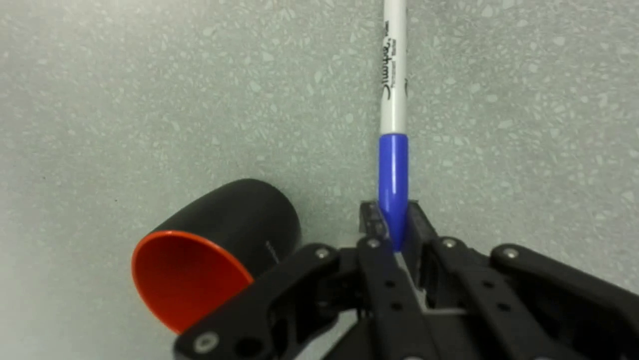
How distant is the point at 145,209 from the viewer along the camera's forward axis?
1.064ft

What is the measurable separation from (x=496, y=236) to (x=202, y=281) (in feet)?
0.646

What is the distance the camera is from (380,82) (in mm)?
215

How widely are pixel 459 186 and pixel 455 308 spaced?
136 mm

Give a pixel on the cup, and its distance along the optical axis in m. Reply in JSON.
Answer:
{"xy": [255, 220], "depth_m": 0.220}

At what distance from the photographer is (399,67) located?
17.1 centimetres

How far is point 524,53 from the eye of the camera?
186mm

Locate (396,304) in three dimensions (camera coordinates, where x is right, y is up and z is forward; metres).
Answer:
(0.019, -0.030, 0.090)

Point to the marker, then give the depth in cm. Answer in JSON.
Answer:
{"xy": [394, 99], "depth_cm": 16.9}

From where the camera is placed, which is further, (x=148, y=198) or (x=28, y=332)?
(x=28, y=332)

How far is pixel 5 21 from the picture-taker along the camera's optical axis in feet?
0.908

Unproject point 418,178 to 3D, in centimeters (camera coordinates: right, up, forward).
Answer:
(6.2, 0.2, 23.3)

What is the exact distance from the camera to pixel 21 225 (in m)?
0.392

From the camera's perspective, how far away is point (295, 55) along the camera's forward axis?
22.3 cm

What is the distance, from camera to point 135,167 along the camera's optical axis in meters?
0.305

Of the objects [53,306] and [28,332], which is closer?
[53,306]

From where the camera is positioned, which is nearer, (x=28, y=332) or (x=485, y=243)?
(x=485, y=243)

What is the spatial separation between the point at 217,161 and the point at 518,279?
0.220 m

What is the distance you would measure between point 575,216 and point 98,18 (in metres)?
0.332
